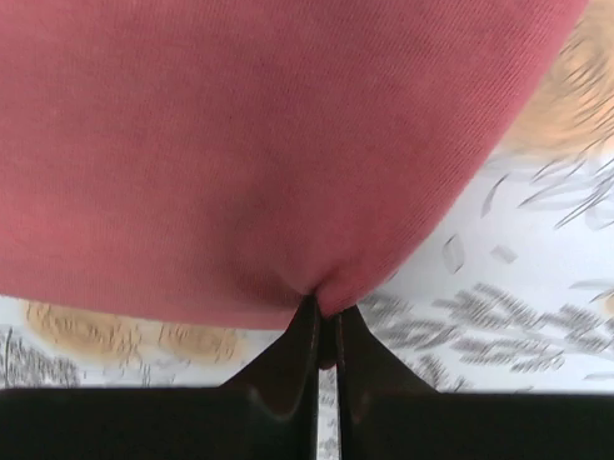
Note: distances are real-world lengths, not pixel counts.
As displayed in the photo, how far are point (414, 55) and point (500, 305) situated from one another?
3.31 inches

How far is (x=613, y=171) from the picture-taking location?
0.113m

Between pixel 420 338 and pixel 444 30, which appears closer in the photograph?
pixel 444 30

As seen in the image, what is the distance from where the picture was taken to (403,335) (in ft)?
0.525

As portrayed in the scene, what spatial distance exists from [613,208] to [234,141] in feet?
0.312

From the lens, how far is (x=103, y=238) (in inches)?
5.23

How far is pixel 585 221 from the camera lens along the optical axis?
4.83 inches

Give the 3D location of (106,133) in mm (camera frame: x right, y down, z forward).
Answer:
(-46, -22, 115)

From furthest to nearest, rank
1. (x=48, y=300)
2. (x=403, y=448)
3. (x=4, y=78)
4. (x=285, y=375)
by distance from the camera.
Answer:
(x=48, y=300) → (x=4, y=78) → (x=285, y=375) → (x=403, y=448)

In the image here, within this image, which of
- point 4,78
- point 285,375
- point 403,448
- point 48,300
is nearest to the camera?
point 403,448

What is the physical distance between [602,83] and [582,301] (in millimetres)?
69

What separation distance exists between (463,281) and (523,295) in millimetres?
19

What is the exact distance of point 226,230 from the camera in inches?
5.09

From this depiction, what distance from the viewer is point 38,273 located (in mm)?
143

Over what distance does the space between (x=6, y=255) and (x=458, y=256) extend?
0.125 m

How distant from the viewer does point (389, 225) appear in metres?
0.120

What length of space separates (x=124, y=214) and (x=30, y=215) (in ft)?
0.080

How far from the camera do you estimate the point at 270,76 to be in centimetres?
10.4

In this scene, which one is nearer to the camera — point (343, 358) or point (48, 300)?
point (343, 358)

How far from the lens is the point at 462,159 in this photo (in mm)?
109

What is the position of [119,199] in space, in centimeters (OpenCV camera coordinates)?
(-4.7, -0.8, 12.6)

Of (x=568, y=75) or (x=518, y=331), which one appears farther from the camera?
(x=518, y=331)

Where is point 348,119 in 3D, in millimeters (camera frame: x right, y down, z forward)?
(9, -24, 108)
